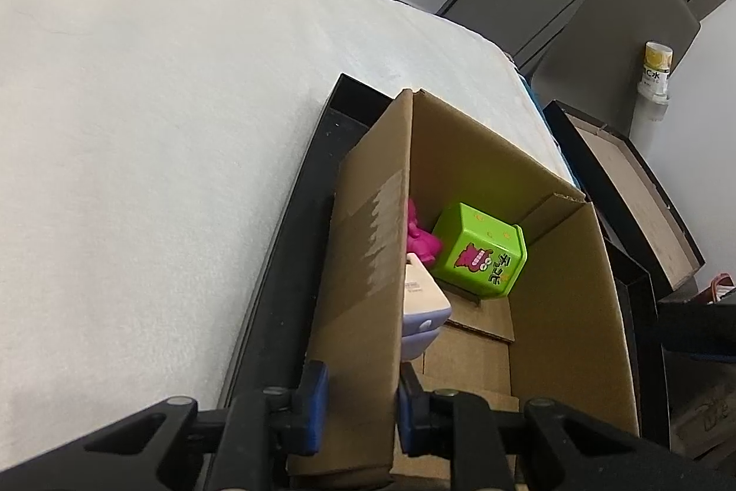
> Turning the camera which way, right or left, would fail to move the box at pixel (485, 287) toward the centre of the frame?
left
> Would a person facing the camera need to reach to their right to get the box at pixel (485, 287)?
no
